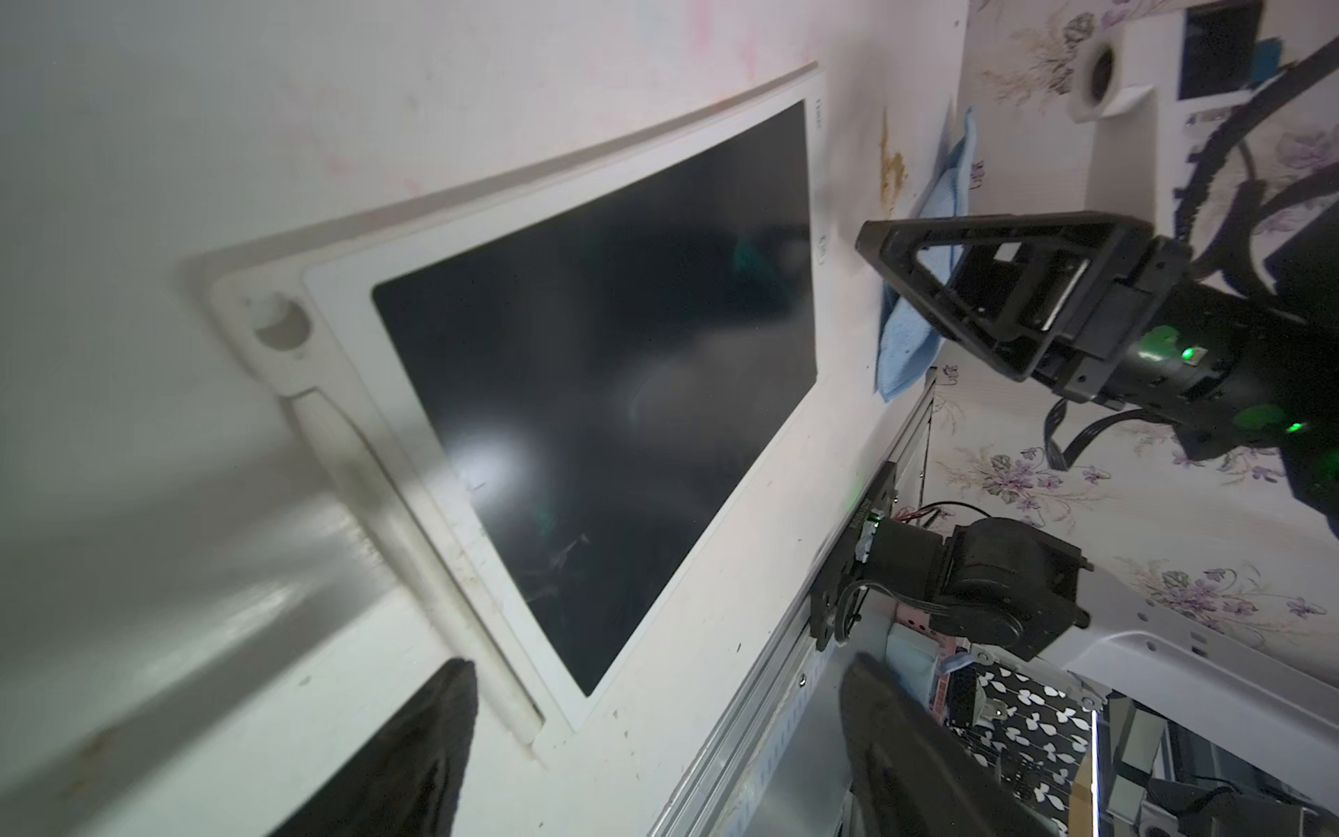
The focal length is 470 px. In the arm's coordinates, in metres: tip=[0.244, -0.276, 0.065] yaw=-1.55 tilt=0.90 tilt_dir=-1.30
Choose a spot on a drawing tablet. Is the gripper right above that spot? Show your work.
Drawing tablet: at (580, 406)
Spot straight below the gripper: (501, 569)
Offset right in the image ≈ 0.031 m
Offset up in the image ≈ 0.037 m
Image right, in the arm's axes = (cos(yaw), sin(yaw)) = (cos(-1.55), sin(-1.55)) = (0.021, -1.000)
Image up, in the arm's axes = (-sin(yaw), cos(yaw)) = (1.000, 0.021)
Move = offset right × image right + offset up × image up = 0.031 × (0.021, -1.000) + 0.037 × (1.000, 0.021) = (0.038, -0.030) m
Goal = tip + move = (0.244, -0.276) + (0.038, -0.030) = (0.282, -0.306) m
Distance to move = √(0.038² + (-0.030)²) = 0.048 m
Lined up (within 0.02 m)? 0.048 ≥ 0.02, so no
